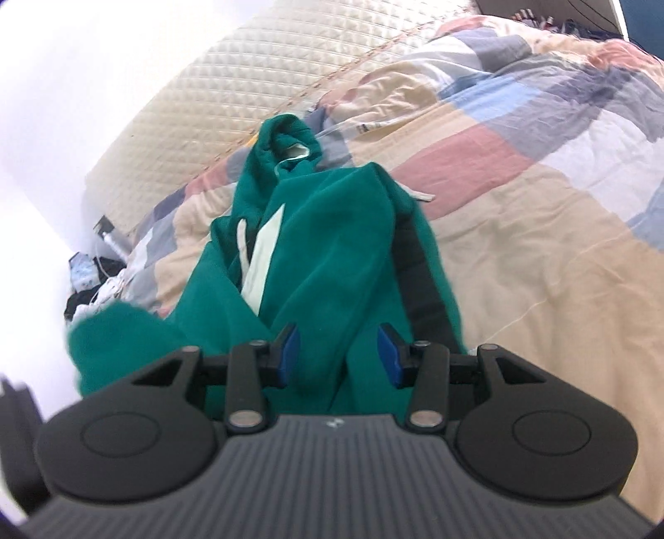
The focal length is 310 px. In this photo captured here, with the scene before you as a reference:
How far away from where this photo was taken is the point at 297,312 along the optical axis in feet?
0.966

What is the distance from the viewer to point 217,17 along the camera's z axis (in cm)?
87.2

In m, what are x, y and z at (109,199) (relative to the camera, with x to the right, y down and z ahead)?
(-1.030, -0.248, 1.096)

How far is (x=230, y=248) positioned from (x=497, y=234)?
428mm

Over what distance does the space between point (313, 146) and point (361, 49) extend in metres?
0.594

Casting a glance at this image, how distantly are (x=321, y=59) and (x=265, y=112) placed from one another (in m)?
0.281

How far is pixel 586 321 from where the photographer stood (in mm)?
161

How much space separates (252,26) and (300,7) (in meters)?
0.184

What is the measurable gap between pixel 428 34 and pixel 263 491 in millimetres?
1232

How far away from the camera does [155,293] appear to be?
27.59 inches

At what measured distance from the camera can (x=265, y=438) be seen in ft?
0.163

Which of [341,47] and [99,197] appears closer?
[341,47]

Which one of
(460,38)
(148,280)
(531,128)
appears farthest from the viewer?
(148,280)

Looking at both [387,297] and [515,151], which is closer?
[387,297]

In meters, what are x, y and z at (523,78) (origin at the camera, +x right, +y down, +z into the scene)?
(0.405, -0.382, 0.497)

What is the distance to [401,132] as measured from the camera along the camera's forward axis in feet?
1.898

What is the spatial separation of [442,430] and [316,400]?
0.221 m

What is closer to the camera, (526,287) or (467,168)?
(526,287)

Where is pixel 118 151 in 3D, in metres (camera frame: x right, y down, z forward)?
(-0.922, -0.433, 0.998)

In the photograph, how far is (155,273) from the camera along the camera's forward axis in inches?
28.21

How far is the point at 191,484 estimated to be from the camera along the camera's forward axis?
3.5 cm

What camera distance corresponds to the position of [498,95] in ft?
1.656

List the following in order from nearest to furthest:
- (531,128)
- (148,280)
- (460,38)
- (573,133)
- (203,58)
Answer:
(573,133) < (531,128) < (460,38) < (148,280) < (203,58)
